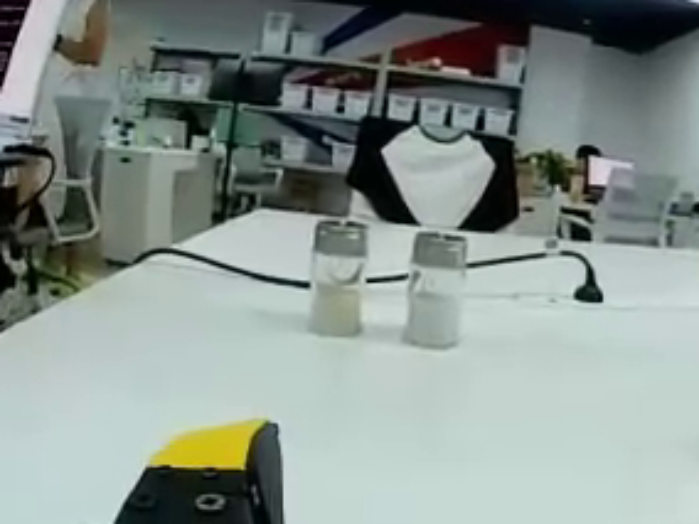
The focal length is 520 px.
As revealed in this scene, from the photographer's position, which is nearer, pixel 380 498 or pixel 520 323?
pixel 380 498

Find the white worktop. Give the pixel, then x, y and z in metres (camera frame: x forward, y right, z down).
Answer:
(476, 426), at (0.285, 0.068, 0.097)

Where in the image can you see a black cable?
(242, 271)

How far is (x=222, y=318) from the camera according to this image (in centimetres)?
44.3

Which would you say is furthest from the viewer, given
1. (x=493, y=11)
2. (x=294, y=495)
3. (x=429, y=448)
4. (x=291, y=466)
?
(x=493, y=11)

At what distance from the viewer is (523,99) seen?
469.9 cm

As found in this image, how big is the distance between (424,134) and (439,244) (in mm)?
1035

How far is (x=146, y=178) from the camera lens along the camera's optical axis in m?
3.12

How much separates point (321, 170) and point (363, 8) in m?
1.70

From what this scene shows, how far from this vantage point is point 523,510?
0.20 meters

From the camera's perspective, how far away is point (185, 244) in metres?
0.70

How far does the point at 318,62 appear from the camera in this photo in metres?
4.96

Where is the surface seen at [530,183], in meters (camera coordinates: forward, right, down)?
(2.910, 1.065, -0.467)

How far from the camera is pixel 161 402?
0.28 metres

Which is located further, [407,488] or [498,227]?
[498,227]

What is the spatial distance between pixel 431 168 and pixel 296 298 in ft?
3.02

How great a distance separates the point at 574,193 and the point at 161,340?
3012 mm

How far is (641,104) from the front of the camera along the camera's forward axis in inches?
177.62

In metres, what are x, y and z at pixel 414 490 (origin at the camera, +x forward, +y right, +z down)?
(0.222, 0.023, 0.105)
